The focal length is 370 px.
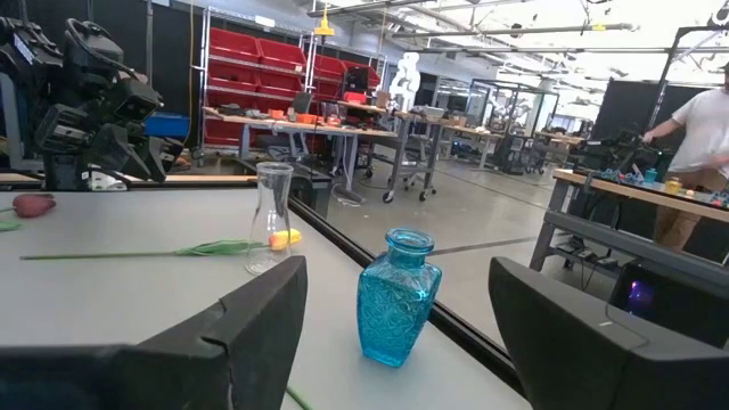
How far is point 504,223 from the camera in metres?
3.93

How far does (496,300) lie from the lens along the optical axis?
0.10 m

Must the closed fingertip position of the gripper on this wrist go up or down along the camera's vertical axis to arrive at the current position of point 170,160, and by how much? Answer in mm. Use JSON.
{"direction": "up", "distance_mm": 92}

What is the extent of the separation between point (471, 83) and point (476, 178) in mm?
1403

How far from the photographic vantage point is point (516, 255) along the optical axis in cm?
315.5

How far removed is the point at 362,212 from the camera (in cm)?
353.8

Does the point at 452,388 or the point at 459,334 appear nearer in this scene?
the point at 452,388

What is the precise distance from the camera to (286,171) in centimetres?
45.5

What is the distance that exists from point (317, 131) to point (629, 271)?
250.6 cm

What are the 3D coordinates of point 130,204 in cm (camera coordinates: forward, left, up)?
(61.2, 39.5, 0.4)

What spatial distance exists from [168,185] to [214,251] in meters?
0.29

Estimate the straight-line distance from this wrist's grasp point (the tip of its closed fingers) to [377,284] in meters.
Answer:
0.23

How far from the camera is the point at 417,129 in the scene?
451.2 centimetres

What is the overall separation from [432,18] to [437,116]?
2008 mm

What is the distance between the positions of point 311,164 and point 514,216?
2464mm

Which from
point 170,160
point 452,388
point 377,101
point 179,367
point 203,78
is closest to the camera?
point 179,367

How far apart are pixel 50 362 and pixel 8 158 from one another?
9.671 feet

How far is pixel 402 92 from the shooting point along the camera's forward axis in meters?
3.74

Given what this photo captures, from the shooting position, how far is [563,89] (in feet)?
16.82

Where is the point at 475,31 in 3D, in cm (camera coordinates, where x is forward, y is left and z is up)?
(510.0, -152.6, 244.2)

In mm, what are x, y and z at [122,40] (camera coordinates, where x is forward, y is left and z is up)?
(3494, 2335, 1594)

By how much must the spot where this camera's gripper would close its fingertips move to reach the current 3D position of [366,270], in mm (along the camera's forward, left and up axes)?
(237, 10, -41)

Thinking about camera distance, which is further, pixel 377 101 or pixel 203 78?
pixel 377 101

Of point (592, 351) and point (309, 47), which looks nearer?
point (592, 351)

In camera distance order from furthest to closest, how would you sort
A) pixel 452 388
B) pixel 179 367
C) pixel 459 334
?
pixel 459 334, pixel 452 388, pixel 179 367

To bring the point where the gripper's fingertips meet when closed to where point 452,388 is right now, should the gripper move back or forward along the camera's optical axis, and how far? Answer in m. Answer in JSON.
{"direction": "forward", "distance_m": 0.242}

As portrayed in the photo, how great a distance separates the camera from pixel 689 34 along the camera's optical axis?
2.46m
